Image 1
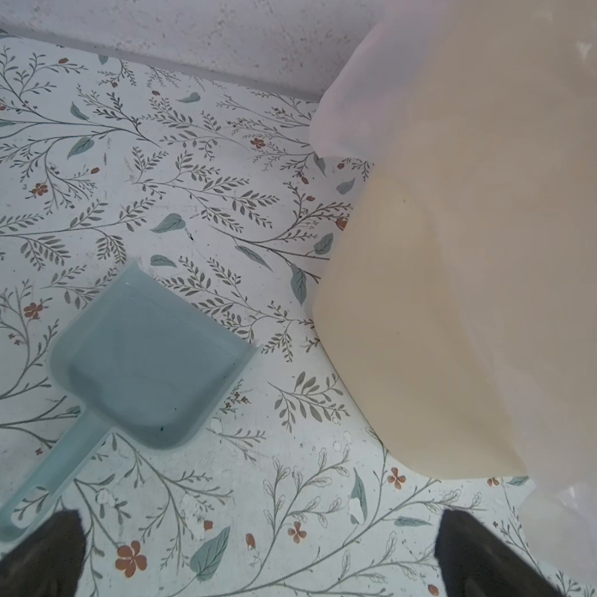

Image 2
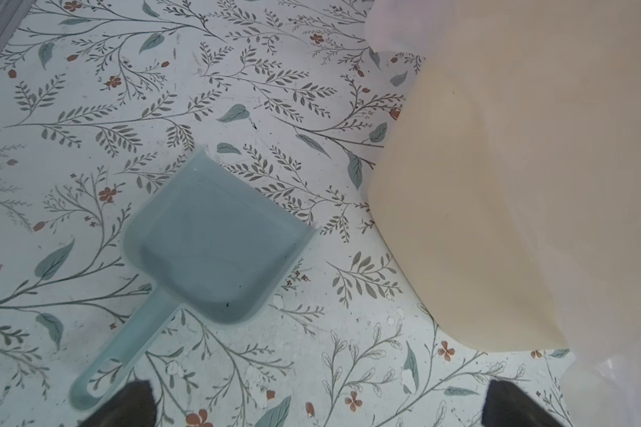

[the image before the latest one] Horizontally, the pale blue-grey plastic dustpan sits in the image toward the left.
